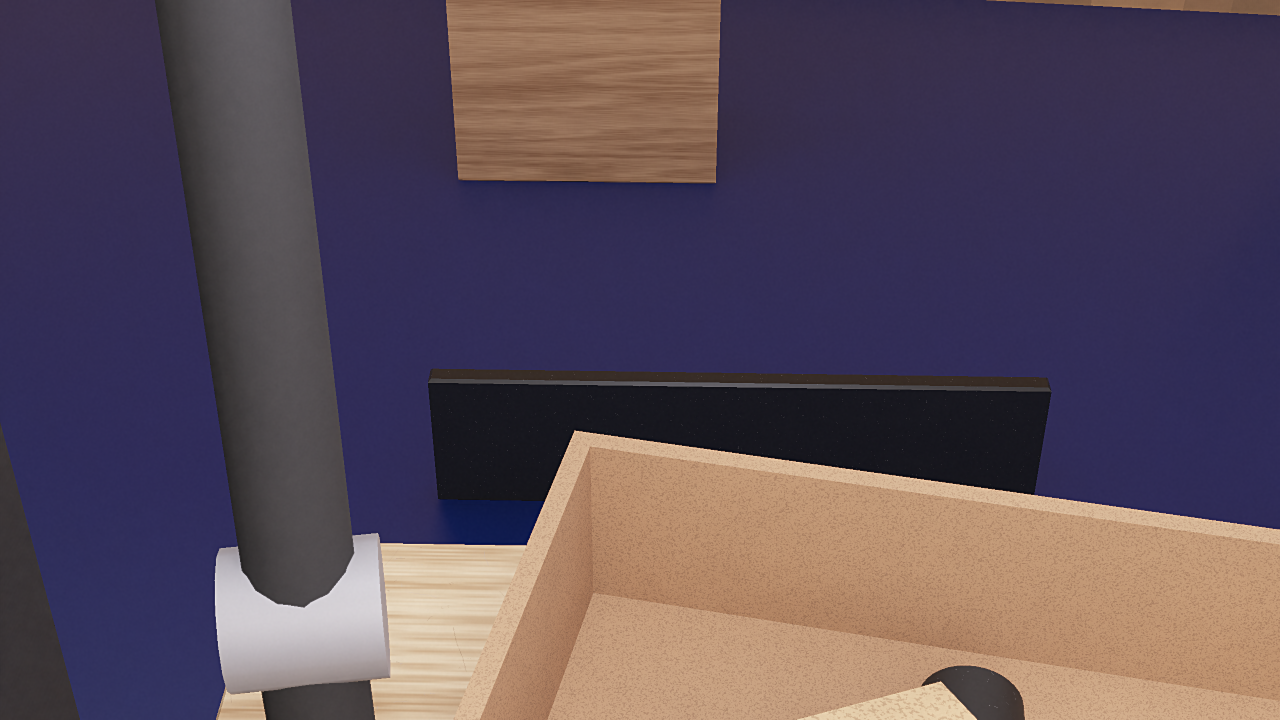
Of the two, the spot at pixel (1169,715) and the spot at pixel (650,177), the farther is the spot at pixel (650,177).
distance from the spot at pixel (608,666) to the spot at pixel (1169,715) is roughly 12.9 inches
The spot at pixel (757,632) lies at roughly 42.2 inches from the camera.
The spot at pixel (1012,598) appears at a camera distance of 40.4 inches.
The distance between the camera and the spot at pixel (608,666) comes out to 41.3 inches.
The estimated distance from the spot at pixel (1012,598) to the spot at pixel (167,435) is 70.2 inches.
